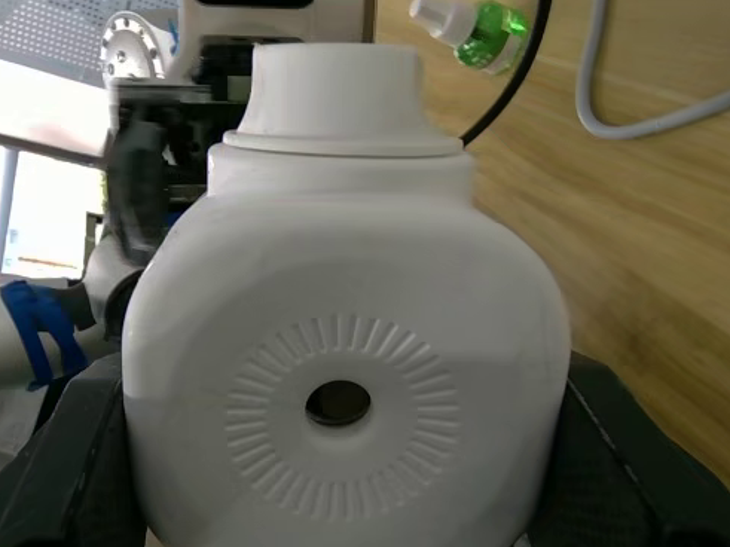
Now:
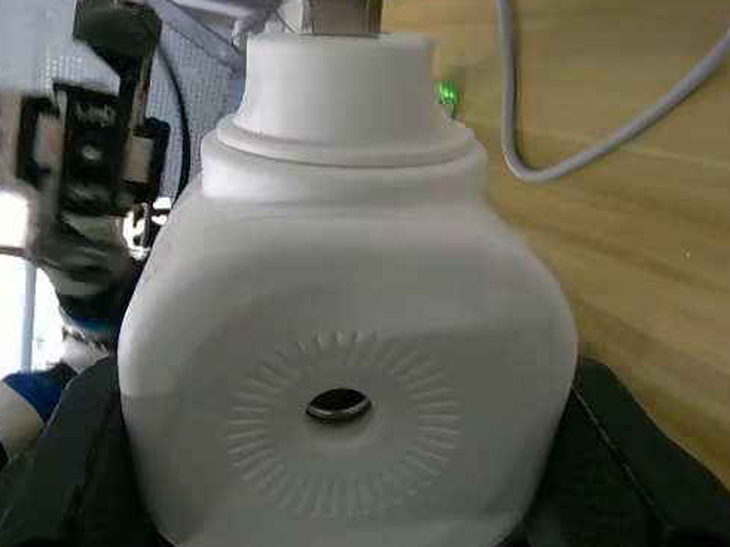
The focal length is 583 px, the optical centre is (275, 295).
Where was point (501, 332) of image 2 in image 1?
moved
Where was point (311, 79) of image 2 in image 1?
moved
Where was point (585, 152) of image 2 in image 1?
[678, 112]
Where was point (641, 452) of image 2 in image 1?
on the gripper
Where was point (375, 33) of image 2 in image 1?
on the gripper
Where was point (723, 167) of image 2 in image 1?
out of view
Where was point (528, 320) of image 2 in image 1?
moved
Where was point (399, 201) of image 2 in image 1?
moved
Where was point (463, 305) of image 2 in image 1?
moved
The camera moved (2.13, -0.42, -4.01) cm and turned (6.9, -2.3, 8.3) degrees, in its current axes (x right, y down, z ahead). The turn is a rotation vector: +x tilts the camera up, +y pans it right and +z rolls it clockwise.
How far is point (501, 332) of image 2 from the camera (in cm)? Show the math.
In image 1: it moved, so can't triangulate
Depth ≈ 6.8 cm
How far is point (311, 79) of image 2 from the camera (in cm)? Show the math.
In image 1: it moved, so can't triangulate
Depth ≈ 6.5 cm
